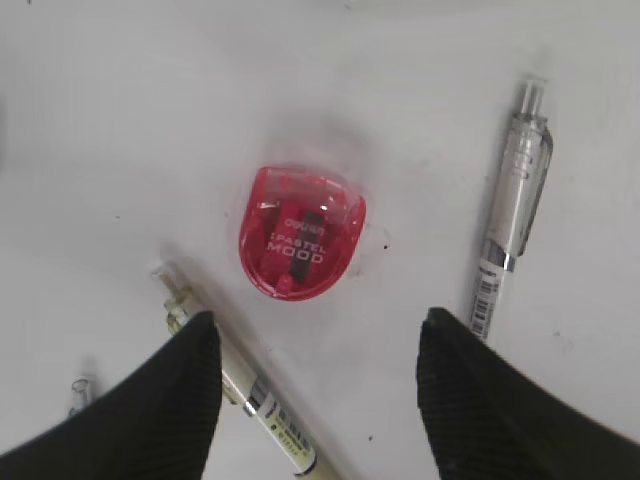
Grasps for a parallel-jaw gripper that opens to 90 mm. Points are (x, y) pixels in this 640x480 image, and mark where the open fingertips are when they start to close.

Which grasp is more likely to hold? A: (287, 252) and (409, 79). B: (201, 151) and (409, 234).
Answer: B

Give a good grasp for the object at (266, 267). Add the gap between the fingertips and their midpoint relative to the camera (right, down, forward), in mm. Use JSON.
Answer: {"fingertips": [[209, 229], [395, 226]], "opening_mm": 62, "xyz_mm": [-6, 2, 163]}

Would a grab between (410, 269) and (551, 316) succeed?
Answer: Yes

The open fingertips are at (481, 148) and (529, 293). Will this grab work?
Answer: No

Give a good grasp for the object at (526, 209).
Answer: [[452, 221], [560, 231]]

